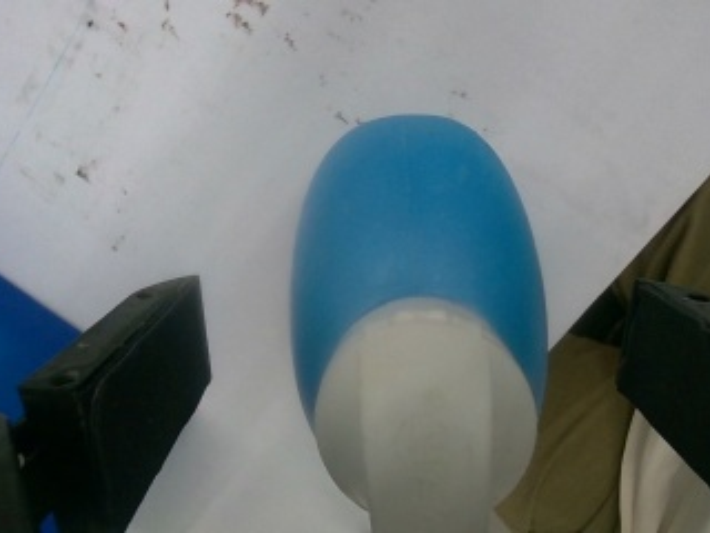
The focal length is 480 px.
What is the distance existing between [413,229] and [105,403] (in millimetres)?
53

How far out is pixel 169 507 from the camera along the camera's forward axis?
11.69 inches

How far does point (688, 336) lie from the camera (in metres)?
0.077

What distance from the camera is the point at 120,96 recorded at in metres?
0.250

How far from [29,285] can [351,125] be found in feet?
0.670

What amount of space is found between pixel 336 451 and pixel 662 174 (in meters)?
0.237

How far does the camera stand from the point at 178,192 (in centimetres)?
25.7

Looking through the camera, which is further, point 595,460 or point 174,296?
point 595,460

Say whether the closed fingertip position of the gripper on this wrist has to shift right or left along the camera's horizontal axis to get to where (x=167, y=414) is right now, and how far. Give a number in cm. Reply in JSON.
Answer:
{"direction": "left", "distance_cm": 4.5}

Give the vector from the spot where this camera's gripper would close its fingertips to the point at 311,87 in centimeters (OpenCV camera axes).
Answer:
(-3.4, -9.6, 12.8)

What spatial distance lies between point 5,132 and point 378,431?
29.1 cm

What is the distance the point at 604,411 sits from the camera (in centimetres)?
35.6

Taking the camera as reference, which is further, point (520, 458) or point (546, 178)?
point (546, 178)

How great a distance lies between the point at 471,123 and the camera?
0.777 feet

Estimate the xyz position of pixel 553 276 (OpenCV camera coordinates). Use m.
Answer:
(0.103, 0.005, 0.248)

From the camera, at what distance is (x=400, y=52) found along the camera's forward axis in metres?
0.233

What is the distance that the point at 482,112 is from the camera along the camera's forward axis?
235 mm

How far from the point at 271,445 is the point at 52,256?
16.5 centimetres

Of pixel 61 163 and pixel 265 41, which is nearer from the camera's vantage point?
pixel 265 41

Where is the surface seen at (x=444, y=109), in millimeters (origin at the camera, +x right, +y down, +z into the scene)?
(45, -77, 237)

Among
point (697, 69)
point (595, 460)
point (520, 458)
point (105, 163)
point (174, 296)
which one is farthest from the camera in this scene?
point (595, 460)

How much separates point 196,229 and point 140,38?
0.327 feet

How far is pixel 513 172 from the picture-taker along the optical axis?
240 millimetres

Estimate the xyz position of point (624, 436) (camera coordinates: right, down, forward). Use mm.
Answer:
(196, 124, 344)

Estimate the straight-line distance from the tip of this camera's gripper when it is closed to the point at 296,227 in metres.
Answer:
0.152

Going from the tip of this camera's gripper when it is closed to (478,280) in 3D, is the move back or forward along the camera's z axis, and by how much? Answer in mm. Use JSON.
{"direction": "back", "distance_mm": 34}

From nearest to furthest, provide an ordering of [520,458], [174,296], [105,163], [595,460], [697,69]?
[520,458] → [174,296] → [697,69] → [105,163] → [595,460]
